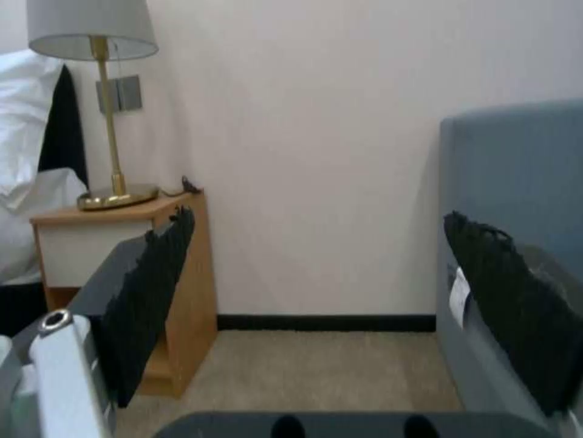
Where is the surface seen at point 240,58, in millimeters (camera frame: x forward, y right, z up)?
(1026, -179, 417)

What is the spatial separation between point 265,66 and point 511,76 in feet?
2.54

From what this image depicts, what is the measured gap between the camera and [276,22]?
98.8cm

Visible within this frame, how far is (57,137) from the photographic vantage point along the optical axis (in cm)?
108.9

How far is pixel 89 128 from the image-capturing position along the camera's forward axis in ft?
3.75

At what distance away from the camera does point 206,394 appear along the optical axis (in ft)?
2.95

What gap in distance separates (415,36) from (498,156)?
37.3cm

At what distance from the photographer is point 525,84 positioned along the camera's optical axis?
89.7cm

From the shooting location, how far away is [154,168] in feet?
3.73

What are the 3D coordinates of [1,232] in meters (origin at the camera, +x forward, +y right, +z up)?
(0.840, -0.826, -0.029)

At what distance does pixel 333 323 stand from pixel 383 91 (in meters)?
0.64

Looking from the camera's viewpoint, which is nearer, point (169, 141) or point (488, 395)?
point (488, 395)

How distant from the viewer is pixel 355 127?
39.34 inches

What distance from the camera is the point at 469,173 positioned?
0.81 m

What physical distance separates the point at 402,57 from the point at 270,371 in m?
0.87

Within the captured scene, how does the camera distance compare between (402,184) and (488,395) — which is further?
(402,184)

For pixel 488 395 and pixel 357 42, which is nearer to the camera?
pixel 488 395

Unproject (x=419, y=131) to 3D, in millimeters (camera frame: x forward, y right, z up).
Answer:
(968, 418, 216)

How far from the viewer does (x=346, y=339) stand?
107.2 centimetres

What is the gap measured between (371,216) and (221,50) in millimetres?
682

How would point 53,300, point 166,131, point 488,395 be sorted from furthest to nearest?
point 166,131 > point 53,300 > point 488,395

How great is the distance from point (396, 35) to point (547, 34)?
424 mm

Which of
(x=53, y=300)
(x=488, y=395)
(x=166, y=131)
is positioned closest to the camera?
(x=488, y=395)
